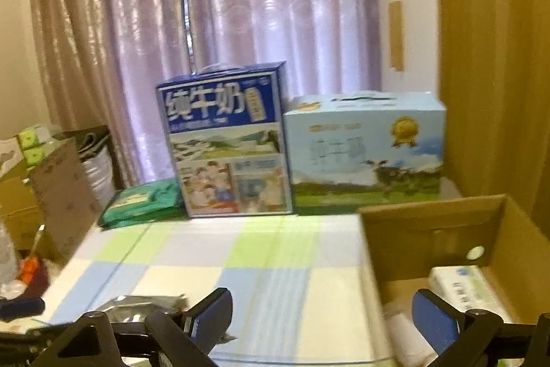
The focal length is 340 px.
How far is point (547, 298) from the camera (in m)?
0.323
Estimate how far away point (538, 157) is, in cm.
70.5
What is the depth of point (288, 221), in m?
0.634
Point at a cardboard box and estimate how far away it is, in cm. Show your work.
Pixel: (362, 148)
Opposite edges: (289, 159), (443, 142)
Span in pixels = √((443 - 289)² + (159 - 142)²) = 155 px
Real span ≈ 26.8 cm
Distance from the camera = focal length · real span / span in pixels = 340 · 26.8 / 155 = 58.8 cm
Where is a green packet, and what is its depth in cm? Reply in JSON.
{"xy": [152, 202], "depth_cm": 63.8}
